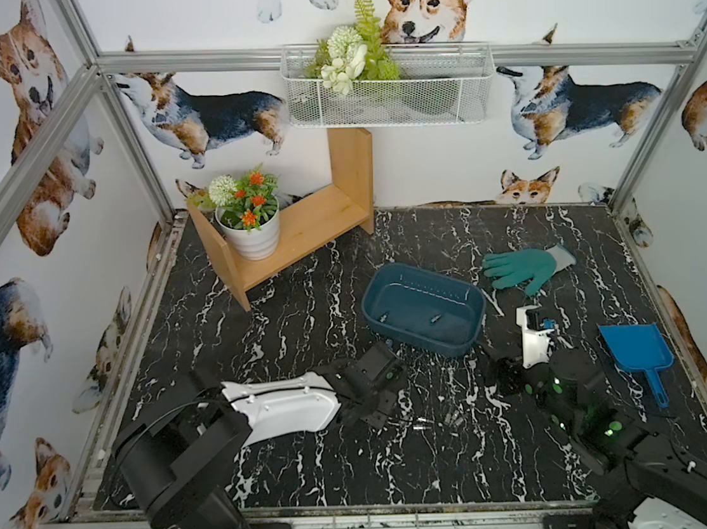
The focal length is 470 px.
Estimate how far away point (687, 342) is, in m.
1.03
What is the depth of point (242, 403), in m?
0.50
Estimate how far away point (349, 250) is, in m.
1.16
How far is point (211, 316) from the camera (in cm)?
103.9
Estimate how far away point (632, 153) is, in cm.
116.0
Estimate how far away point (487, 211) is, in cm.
124.7
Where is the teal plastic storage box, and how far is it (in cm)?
(427, 311), 104.9 cm
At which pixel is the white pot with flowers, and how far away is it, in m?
(247, 210), 0.944 m
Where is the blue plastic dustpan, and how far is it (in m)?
(636, 347), 0.978 m
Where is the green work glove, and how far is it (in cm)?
(507, 269), 109.8 cm
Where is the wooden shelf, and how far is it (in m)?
(310, 224), 1.138 m
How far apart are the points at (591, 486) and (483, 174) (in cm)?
72.4
